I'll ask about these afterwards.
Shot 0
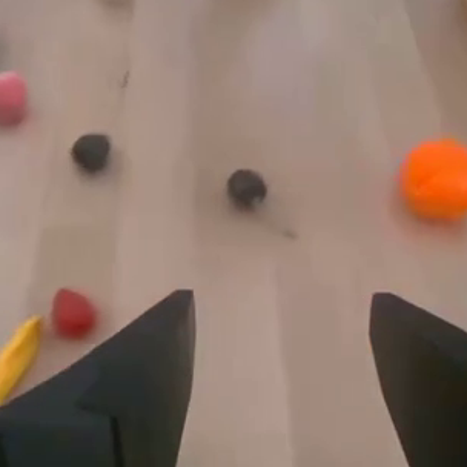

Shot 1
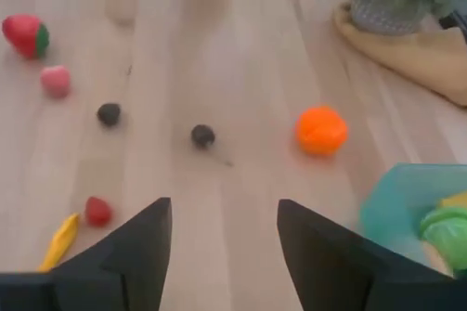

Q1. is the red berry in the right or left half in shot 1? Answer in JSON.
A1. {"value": "left"}

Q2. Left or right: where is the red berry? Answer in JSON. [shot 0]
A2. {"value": "left"}

